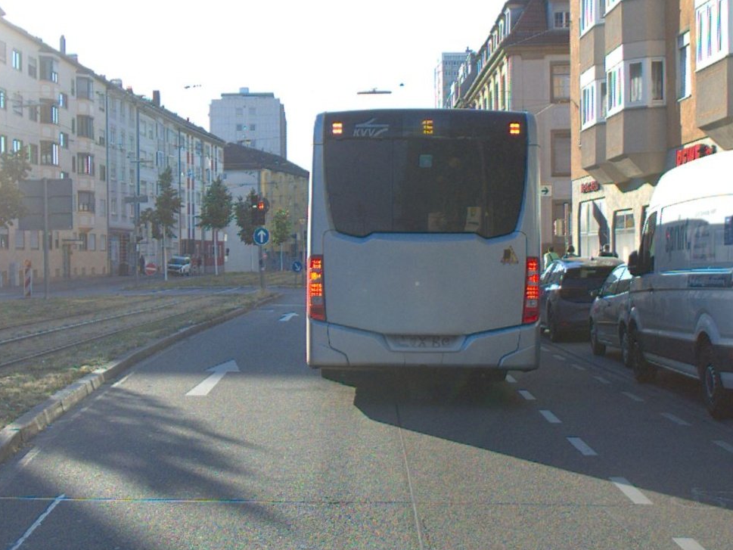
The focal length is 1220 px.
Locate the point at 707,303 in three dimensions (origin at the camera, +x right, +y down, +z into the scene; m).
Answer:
(3.41, 0.28, 12.46)

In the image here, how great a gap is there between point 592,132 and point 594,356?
712 inches

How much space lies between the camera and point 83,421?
1171 cm

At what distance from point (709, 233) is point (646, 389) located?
10.4ft

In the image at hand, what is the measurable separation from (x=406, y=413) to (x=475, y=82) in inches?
2504

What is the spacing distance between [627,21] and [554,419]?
894 inches

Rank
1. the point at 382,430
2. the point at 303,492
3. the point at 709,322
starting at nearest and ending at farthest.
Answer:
the point at 303,492, the point at 382,430, the point at 709,322

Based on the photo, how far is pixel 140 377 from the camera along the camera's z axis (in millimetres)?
16002

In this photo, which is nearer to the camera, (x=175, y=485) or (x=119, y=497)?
(x=119, y=497)

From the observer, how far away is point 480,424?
11.9 meters

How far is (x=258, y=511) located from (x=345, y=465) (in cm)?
182

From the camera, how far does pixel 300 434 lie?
10929 millimetres

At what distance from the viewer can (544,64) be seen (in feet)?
204

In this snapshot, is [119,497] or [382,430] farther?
[382,430]

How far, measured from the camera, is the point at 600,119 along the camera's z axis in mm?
36511

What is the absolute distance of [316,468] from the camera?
9327mm

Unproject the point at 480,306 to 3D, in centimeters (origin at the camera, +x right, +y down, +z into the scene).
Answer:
(120, 31, 1296)

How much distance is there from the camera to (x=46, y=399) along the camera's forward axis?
40.2 feet

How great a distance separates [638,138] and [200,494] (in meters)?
26.5

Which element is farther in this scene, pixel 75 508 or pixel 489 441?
pixel 489 441

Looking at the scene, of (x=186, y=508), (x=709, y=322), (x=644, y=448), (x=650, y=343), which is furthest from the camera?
(x=650, y=343)

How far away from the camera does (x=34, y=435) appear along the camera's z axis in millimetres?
10459

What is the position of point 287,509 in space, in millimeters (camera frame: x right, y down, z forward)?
(-505, 1409, 7722)
